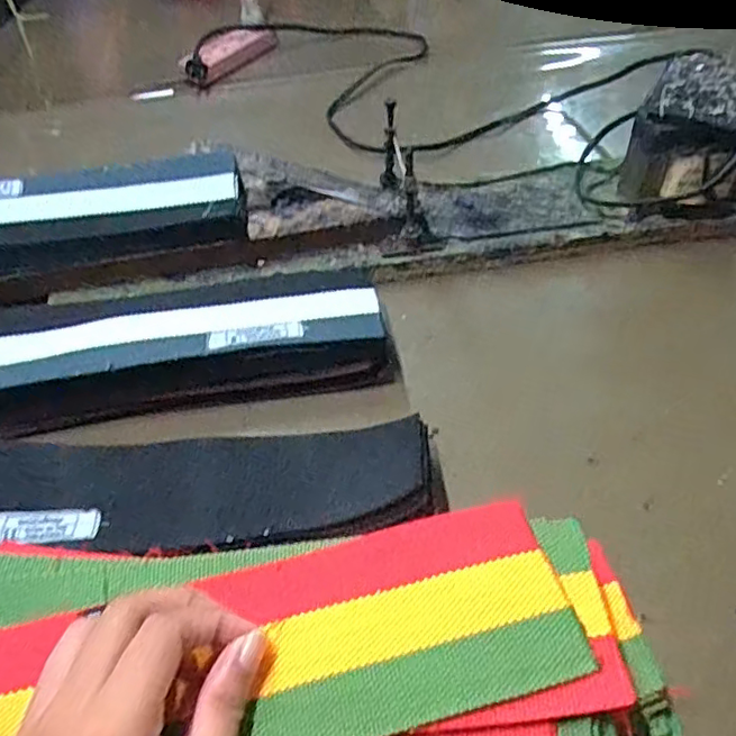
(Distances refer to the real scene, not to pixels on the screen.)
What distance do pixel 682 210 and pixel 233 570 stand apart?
1.463 ft

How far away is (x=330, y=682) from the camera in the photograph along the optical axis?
259 mm

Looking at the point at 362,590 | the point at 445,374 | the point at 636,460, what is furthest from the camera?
the point at 445,374

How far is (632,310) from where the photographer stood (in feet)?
1.573

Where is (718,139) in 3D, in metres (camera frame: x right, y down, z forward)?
(0.251, -0.163, 0.475)

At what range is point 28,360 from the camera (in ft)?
1.420

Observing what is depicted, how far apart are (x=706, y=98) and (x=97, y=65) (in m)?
1.141

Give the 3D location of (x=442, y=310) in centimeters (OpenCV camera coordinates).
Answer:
(5.6, -4.3, 49.9)

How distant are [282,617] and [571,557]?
4.91 inches

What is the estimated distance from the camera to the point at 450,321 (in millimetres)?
488

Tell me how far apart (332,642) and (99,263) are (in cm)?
35.6

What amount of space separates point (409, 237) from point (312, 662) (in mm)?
338

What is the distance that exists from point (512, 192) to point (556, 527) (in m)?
0.356

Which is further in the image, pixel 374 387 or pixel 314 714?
pixel 374 387

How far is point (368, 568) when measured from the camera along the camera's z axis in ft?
0.942

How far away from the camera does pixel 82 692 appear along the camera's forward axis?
0.219m

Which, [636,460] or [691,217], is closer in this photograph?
[636,460]

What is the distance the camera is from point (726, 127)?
1.537 feet

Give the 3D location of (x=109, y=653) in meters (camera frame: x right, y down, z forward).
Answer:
(-0.090, 0.099, 0.231)

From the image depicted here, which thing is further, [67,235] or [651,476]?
[67,235]

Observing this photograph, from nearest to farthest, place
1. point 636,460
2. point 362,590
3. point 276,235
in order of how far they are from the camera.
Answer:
point 362,590 → point 636,460 → point 276,235

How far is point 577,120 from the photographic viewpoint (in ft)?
2.157

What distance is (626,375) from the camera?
1.454 feet
